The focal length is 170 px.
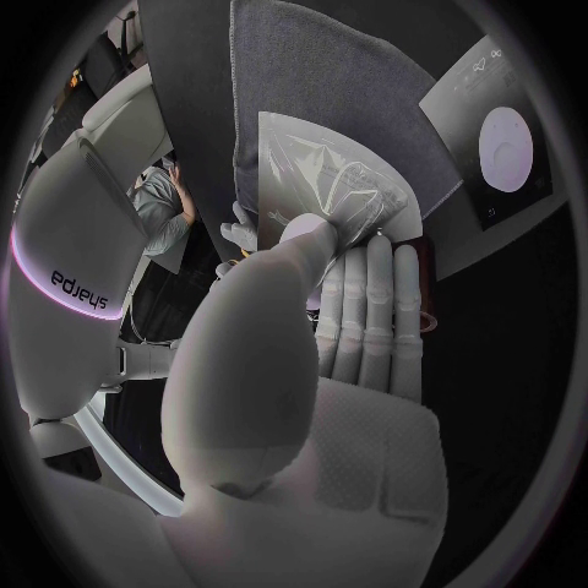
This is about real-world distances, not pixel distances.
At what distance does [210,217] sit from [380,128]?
1.440ft

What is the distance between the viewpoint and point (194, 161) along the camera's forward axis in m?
0.261

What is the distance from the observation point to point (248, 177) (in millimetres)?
262

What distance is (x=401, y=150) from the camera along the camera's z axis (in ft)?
0.456

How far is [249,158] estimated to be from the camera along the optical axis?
22.8cm

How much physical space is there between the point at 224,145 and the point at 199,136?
57mm

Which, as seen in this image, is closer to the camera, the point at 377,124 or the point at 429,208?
the point at 377,124

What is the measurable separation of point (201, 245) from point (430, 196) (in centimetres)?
137.9

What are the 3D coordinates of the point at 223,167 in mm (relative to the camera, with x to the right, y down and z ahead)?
(-134, -189, 259)

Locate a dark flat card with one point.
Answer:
(495, 148)

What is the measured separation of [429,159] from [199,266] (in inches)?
52.84

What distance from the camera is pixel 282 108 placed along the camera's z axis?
0.152 metres

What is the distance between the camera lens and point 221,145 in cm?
22.0

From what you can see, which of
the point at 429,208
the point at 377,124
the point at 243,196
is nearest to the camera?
the point at 377,124

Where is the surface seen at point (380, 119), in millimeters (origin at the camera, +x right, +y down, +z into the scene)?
(90, -148, 125)

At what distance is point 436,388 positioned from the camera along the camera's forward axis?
1.416 ft

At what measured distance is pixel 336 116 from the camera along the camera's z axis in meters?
0.143

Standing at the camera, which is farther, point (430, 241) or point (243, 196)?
point (243, 196)
